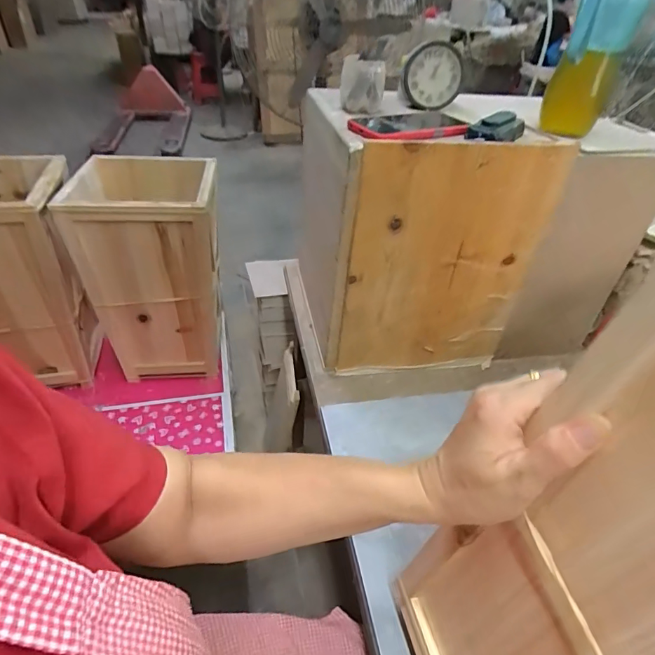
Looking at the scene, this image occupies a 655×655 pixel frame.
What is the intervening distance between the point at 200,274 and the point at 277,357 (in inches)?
17.36

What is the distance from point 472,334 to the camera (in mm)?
717

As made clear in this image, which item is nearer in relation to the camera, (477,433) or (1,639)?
(1,639)

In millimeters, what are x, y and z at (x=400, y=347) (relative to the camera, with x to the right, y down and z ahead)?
(118, 32, 694)

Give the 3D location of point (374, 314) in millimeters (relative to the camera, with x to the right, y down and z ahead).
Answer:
(72, -20, 650)

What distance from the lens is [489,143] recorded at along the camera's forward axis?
0.514 m

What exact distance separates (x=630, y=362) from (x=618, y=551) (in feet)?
0.333

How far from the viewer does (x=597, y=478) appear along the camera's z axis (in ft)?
0.778

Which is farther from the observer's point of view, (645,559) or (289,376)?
(289,376)

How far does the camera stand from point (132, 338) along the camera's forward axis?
914mm

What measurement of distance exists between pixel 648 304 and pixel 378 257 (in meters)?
0.405

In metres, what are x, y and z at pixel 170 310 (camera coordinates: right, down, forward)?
(-0.322, -0.035, 0.878)

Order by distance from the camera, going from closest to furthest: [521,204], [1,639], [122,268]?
[1,639] < [521,204] < [122,268]

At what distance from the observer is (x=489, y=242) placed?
0.606m

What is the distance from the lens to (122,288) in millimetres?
826

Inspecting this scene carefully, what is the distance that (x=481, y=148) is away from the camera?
0.513m

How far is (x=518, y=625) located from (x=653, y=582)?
0.382 feet

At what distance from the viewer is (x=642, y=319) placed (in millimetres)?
205

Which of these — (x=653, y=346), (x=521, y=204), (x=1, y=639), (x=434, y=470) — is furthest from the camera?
(x=521, y=204)

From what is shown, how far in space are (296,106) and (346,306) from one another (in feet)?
3.051

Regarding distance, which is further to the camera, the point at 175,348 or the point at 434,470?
the point at 175,348

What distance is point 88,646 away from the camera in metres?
0.191

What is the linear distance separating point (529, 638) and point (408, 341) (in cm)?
44.6
